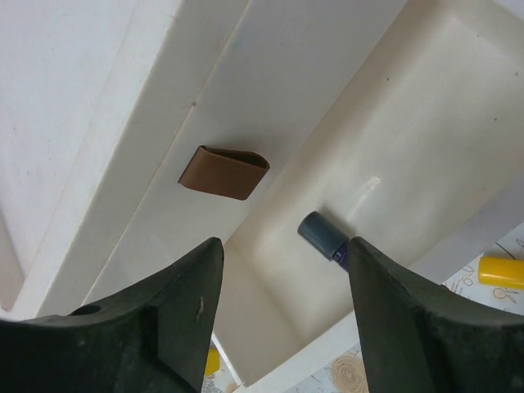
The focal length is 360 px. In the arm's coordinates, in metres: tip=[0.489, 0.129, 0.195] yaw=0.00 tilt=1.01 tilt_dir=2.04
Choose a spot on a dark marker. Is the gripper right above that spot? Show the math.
Dark marker: at (325, 237)
Going straight down, the gripper lands at: (379, 225)
Gap right in the picture ≈ -0.032 m
Gap up in the picture ≈ -0.008 m
Picture right, in the arm's axes = (cos(yaw), sin(yaw)) = (cos(0.00), sin(0.00)) = (1.000, 0.000)
Picture up, in the arm's axes = (-sin(yaw), cos(yaw)) = (0.000, 1.000)
Move = gap right × picture right + gap up × picture up = -0.032 × (1.000, 0.000) + (-0.008) × (0.000, 1.000) = (-0.032, -0.008) m
Goal = tip + move = (0.489, 0.129) + (-0.032, -0.008) = (0.457, 0.121) m
Distance to move = √((-0.032)² + (-0.008)²) = 0.033 m
Lined up (within 0.02 m)? 0.033 ≥ 0.02, so no
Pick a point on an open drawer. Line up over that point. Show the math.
Open drawer: at (460, 106)
Going straight down, the gripper lands at: (379, 225)
Gap right in the picture ≈ 0.049 m
Gap up in the picture ≈ 0.071 m
Picture right, in the arm's axes = (cos(yaw), sin(yaw)) = (cos(0.00), sin(0.00)) = (1.000, 0.000)
Picture up, in the arm's axes = (-sin(yaw), cos(yaw)) = (0.000, 1.000)
Move = gap right × picture right + gap up × picture up = 0.049 × (1.000, 0.000) + 0.071 × (0.000, 1.000) = (0.049, 0.071) m
Goal = tip + move = (0.489, 0.129) + (0.049, 0.071) = (0.538, 0.200) m
Distance to move = √(0.049² + 0.071²) = 0.086 m
Lined up before the move (within 0.02 m)? 0.086 ≥ 0.02, so no
